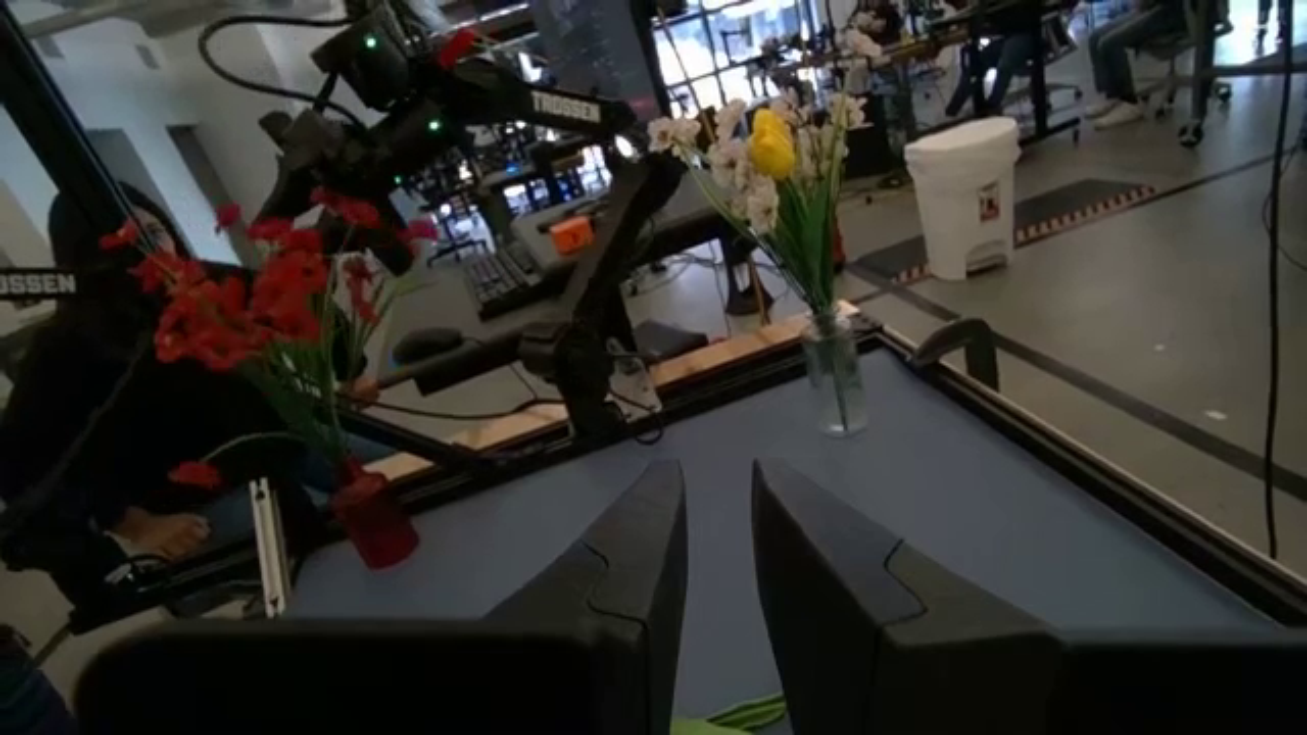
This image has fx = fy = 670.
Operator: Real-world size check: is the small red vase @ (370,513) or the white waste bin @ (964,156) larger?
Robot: the white waste bin
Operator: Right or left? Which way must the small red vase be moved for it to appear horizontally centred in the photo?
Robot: right
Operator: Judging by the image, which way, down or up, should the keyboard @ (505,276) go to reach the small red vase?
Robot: down
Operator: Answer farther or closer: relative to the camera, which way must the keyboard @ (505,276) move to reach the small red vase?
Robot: closer
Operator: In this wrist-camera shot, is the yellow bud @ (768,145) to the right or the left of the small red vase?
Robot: right
